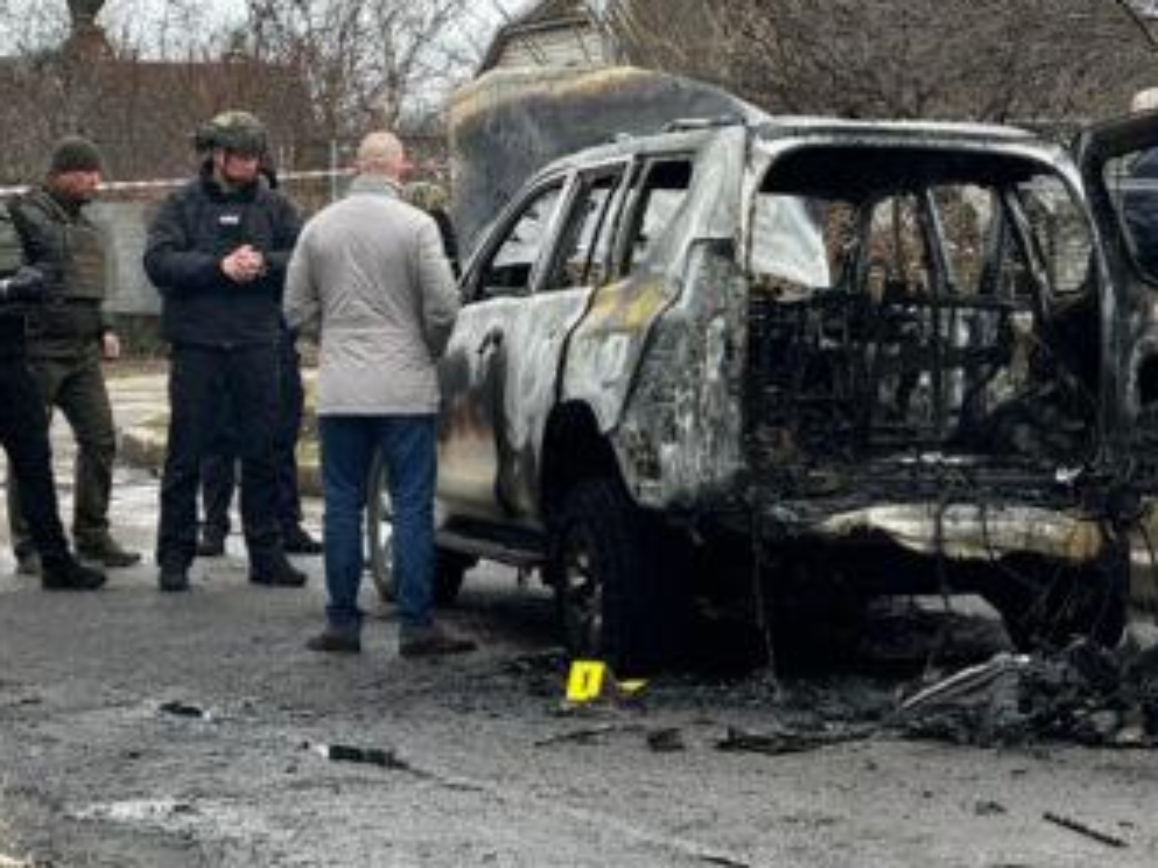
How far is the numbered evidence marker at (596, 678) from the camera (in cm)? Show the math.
Edge pixels: (564, 682), (647, 682)
Real size parallel to the image plane ≈ 25.6 cm
Apparent size = 647 - 564 = 83 px
Focal length ≈ 2600 px
Distance from the camera = focal length × real size / apparent size = 2600 × 25.6 / 83 = 801.9 cm
